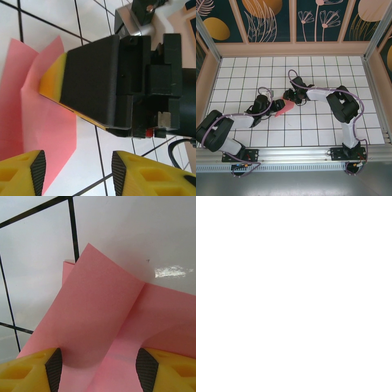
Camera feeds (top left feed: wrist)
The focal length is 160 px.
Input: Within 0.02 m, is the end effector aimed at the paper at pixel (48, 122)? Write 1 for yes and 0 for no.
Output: 0
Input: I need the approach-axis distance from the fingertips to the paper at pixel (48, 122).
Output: 6.8 cm.
